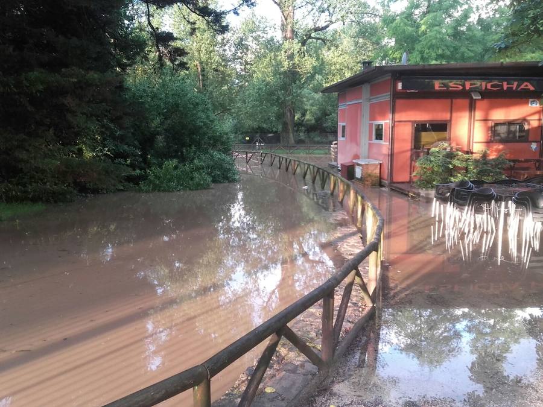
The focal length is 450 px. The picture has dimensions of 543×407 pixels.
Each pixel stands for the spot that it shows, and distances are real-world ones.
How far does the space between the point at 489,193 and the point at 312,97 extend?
3207cm

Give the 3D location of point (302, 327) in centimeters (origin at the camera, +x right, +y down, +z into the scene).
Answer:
(33, 132, 476)

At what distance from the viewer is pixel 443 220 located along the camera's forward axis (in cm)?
963

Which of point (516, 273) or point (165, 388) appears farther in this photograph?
point (516, 273)

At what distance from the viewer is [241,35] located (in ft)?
104

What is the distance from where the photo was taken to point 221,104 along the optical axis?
2909 centimetres

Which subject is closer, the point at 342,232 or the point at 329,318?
the point at 329,318

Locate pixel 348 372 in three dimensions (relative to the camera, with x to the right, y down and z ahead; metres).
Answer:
(0.62, 1.37, 3.65)

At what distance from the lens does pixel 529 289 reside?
217 inches

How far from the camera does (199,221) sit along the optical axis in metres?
11.0

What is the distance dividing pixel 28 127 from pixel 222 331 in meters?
8.82

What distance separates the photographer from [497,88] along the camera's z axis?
13336 millimetres

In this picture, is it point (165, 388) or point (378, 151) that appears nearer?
point (165, 388)

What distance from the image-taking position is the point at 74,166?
12.0 metres

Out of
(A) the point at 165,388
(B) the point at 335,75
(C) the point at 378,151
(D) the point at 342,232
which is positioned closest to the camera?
(A) the point at 165,388

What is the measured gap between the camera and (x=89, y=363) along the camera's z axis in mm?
4242

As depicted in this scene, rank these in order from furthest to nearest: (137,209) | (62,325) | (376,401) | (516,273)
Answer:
(137,209), (516,273), (62,325), (376,401)

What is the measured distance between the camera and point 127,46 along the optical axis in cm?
1478

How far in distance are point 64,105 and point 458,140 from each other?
448 inches

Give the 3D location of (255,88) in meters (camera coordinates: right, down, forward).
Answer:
(-1.17, -8.42, 32.81)

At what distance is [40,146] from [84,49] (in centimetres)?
265

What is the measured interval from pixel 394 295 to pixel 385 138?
10.2 m

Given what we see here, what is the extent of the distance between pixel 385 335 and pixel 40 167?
10.1 m
